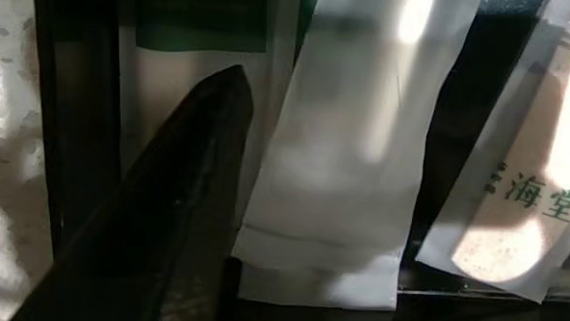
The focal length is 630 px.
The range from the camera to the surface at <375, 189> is 15.6 centimeters.
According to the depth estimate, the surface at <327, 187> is 15.6 centimeters from the camera.
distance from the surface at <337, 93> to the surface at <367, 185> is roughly 2.6 centimeters
